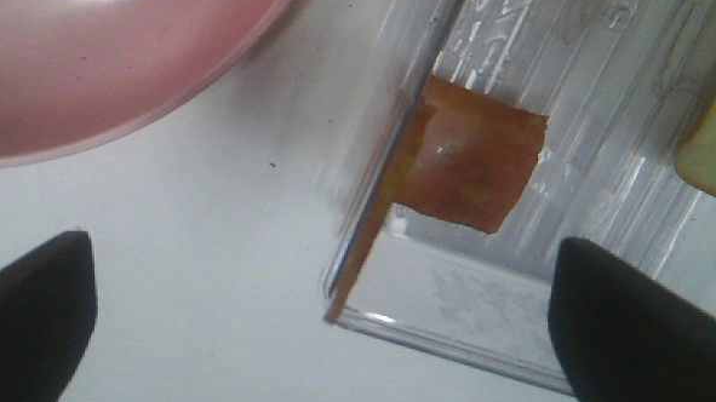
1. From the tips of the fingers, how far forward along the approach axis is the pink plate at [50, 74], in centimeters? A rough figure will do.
7
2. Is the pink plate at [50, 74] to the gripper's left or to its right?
left
